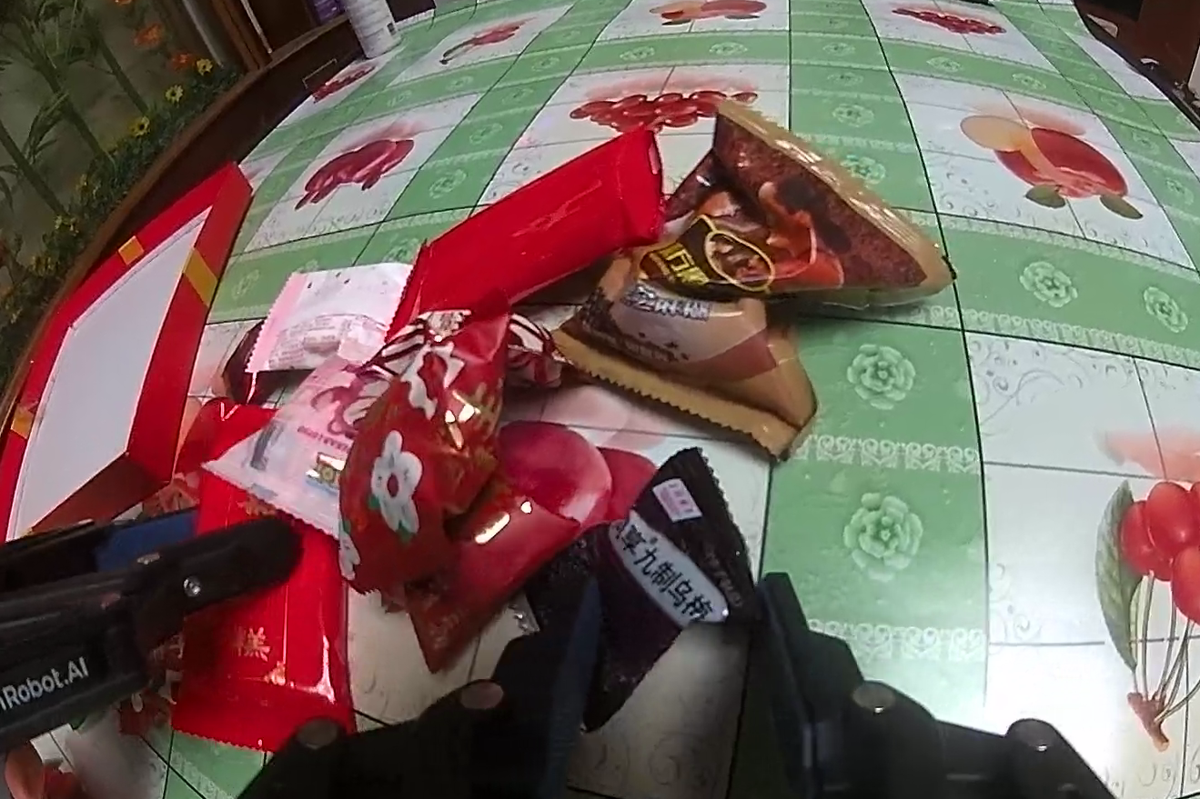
### Please state which is smaller in reality, the white label or the long red packet.
the white label

### To end up at the red floral bag located at column 428, row 440, should the white label be nudged left or right?
left

### Depth relative to the camera, the long red packet vs the red floral bag located at column 428, row 440: closer or farther?
farther

### To reach the red floral bag located at column 428, row 440, which vertical direction in the picture must the white label travel?
up

### If the long red packet is your reference, is the red floral bag located at column 428, row 440 up or down in this image?
down

